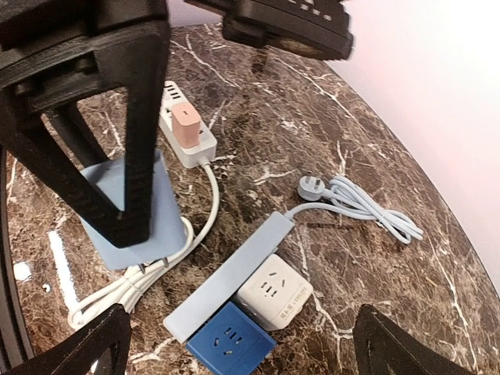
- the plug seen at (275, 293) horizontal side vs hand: right
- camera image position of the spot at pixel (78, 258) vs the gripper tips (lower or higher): higher
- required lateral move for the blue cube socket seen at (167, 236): left
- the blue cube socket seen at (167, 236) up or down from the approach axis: up
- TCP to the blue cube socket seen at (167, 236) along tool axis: 0.027 m
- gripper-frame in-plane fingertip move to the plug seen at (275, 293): 0.030 m to the right, 0.105 m down
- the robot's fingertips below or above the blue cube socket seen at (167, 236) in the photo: below
